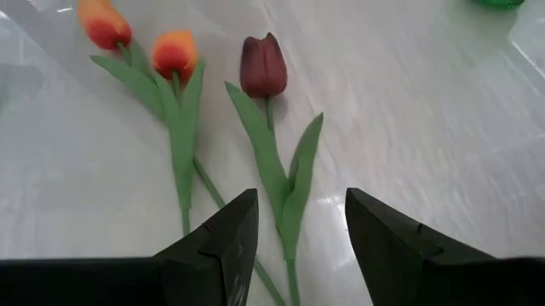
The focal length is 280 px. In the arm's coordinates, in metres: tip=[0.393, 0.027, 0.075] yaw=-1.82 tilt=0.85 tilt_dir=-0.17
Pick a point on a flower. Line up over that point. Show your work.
Flower: at (264, 73)
Where the gripper would land: (303, 238)
Offset right in the picture: about -0.023 m
Offset up in the picture: about 0.108 m
Picture right, in the arm's axes = (cos(yaw), sin(yaw)) = (cos(-1.82), sin(-1.82)) = (-0.247, -0.969)
Picture up, in the arm's axes = (-sin(yaw), cos(yaw)) = (0.969, -0.247)
Move = offset right * picture right + offset up * picture up = -0.023 * (-0.247, -0.969) + 0.108 * (0.969, -0.247) = (0.110, -0.004) m
Goal = tip + move = (0.393, 0.027) + (0.110, -0.004) = (0.503, 0.023) m
Length of the move = sqrt(0.110^2 + (-0.004)^2) = 0.110 m
Already lined up (within 0.02 m)? 0.110 >= 0.02, so no
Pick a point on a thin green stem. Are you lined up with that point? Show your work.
Thin green stem: at (290, 262)
Where the gripper would land: (303, 238)
Offset right in the picture: about -0.008 m
Offset up in the picture: about -0.014 m
Picture right, in the arm's axes = (cos(yaw), sin(yaw)) = (cos(-1.82), sin(-1.82)) = (-0.247, -0.969)
Picture up, in the arm's axes = (-sin(yaw), cos(yaw)) = (0.969, -0.247)
Move = offset right * picture right + offset up * picture up = -0.008 * (-0.247, -0.969) + (-0.014) * (0.969, -0.247) = (-0.012, 0.011) m
Goal = tip + move = (0.393, 0.027) + (-0.012, 0.011) = (0.381, 0.038) m
Length of the move = sqrt((-0.012)^2 + 0.011^2) = 0.016 m
Lined up (within 0.02 m)? 0.016 < 0.02, so yes
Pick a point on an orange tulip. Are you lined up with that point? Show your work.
Orange tulip: at (105, 25)
Where the gripper would land: (303, 238)
Offset right in the picture: about -0.159 m
Offset up in the picture: about 0.167 m
Picture right, in the arm's axes = (cos(yaw), sin(yaw)) = (cos(-1.82), sin(-1.82)) = (-0.247, -0.969)
Picture up, in the arm's axes = (-sin(yaw), cos(yaw)) = (0.969, -0.247)
Move = offset right * picture right + offset up * picture up = -0.159 * (-0.247, -0.969) + 0.167 * (0.969, -0.247) = (0.201, 0.113) m
Goal = tip + move = (0.393, 0.027) + (0.201, 0.113) = (0.594, 0.140) m
Length of the move = sqrt(0.201^2 + 0.113^2) = 0.231 m
Lined up (within 0.02 m)? 0.231 >= 0.02, so no
